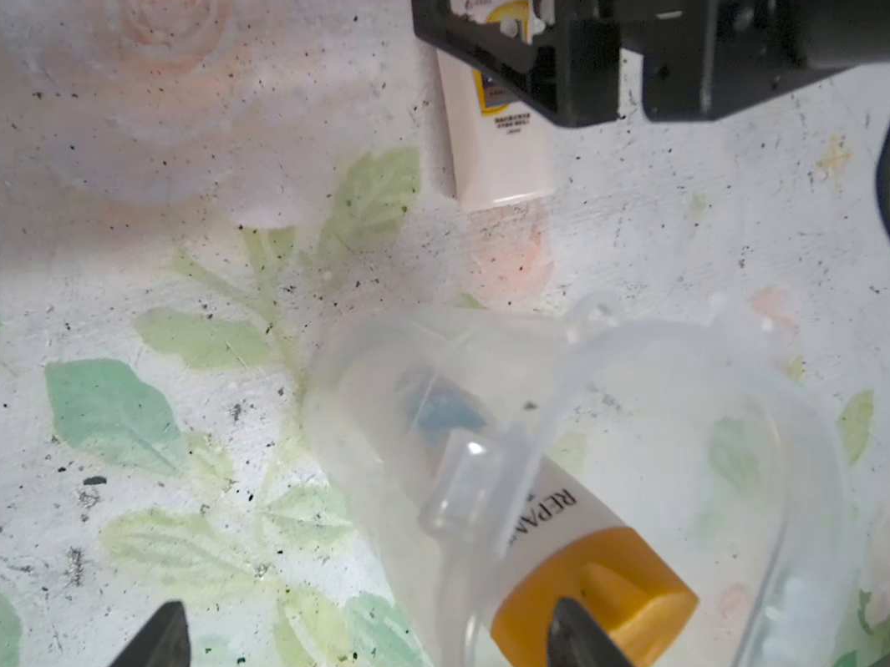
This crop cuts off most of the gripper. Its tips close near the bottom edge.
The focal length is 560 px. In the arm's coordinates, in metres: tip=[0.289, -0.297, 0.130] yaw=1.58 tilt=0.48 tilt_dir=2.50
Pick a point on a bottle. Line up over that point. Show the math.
Bottle: at (495, 130)
Where the gripper would land: (277, 433)
Gap right in the picture ≈ 0.078 m
Gap up in the picture ≈ 0.104 m
Picture right, in the arm's axes = (cos(yaw), sin(yaw)) = (cos(1.58), sin(1.58)) = (-0.009, 1.000)
Picture up, in the arm's axes = (-sin(yaw), cos(yaw)) = (-1.000, -0.009)
Move = gap right × picture right + gap up × picture up = 0.078 × (-0.009, 1.000) + 0.104 × (-1.000, -0.009) = (-0.105, 0.077) m
Target = tip + move = (0.289, -0.297) + (-0.105, 0.077) = (0.184, -0.220) m
Length of the move = √((-0.105)² + 0.077²) = 0.130 m
Lined up already (within 0.02 m)? 0.130 ≥ 0.02, so no
